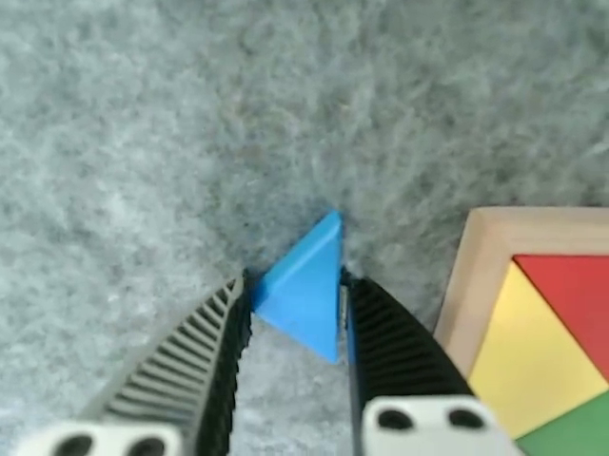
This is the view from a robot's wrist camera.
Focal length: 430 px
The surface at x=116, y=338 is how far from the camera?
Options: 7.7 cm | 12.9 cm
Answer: 12.9 cm
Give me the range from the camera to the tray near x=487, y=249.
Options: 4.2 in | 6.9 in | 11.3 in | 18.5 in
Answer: 4.2 in
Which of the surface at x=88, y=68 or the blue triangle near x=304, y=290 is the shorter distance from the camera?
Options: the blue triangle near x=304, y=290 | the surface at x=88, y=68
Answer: the surface at x=88, y=68
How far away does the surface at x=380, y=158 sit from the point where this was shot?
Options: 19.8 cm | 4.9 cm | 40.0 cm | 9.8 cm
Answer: 9.8 cm
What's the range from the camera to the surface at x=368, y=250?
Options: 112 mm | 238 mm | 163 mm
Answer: 112 mm
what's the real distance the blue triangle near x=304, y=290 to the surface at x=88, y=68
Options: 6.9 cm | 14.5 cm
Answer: 6.9 cm
